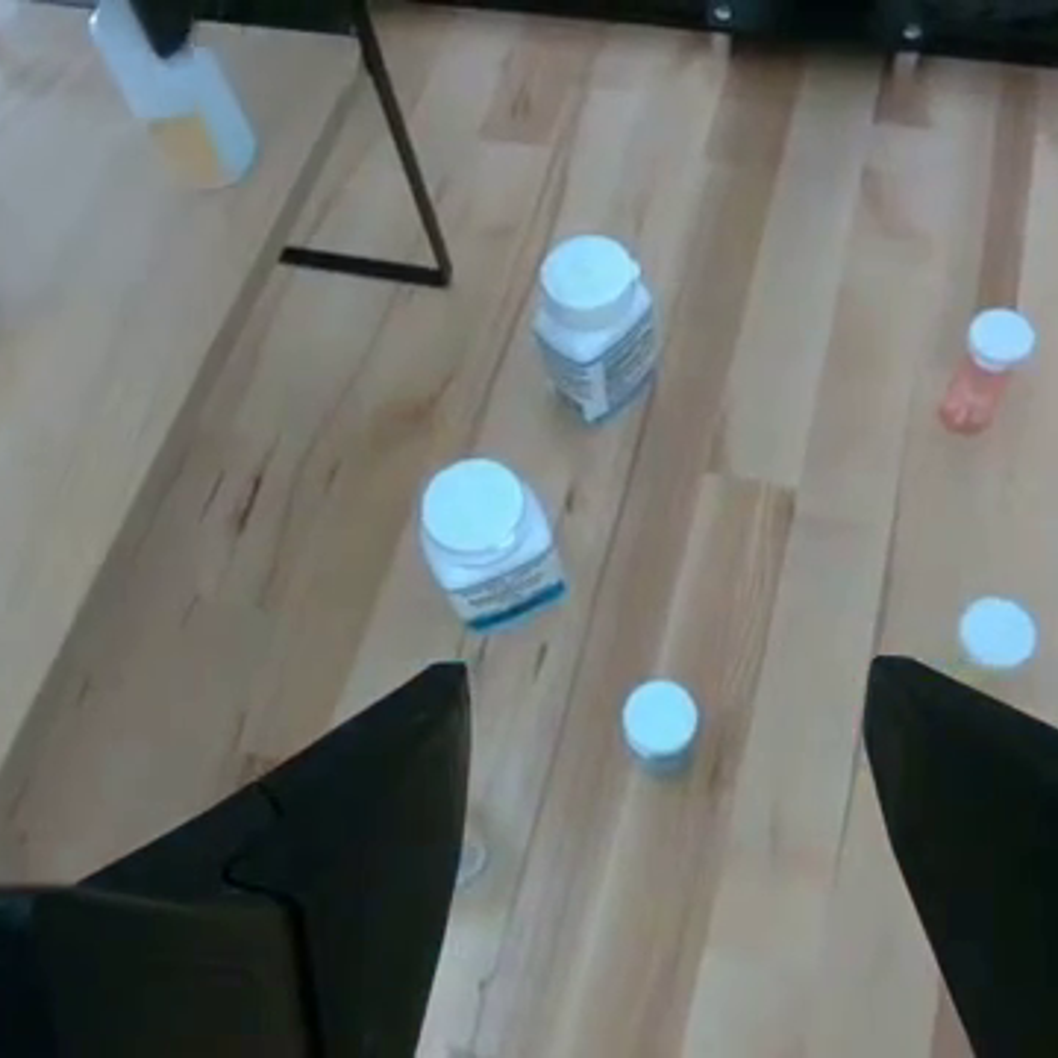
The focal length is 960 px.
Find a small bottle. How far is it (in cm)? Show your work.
Pixel: (592, 324)
Opposite edges: (542, 344), (650, 308)
Span in the image = sqrt((650 - 542)**2 + (344 - 308)**2) = 114 px
Physical span ~ 5.1 cm
Distance from the camera = focal length * physical span / span in the image = 960 * 5.1 / 114 = 42.9 cm
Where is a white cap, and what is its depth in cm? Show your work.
Pixel: (997, 633)
Opposite edges: (959, 633), (1035, 633)
Span in the image = 1035 - 959 = 76 px
Physical span ~ 2.7 cm
Distance from the camera = focal length * physical span / span in the image = 960 * 2.7 / 76 = 34.1 cm
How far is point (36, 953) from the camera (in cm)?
3.6
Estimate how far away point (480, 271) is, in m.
0.516
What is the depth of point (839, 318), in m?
0.482
